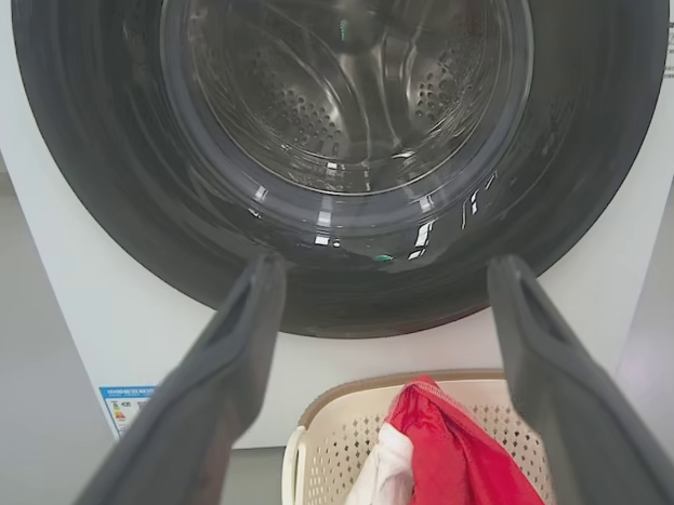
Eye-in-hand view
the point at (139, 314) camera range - 56.3 cm.
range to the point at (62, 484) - 68.6 cm.
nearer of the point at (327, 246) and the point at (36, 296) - The point at (327, 246).
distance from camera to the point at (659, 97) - 41.6 cm.
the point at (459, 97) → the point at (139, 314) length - 38.0 cm.
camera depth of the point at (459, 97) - 45.7 cm.
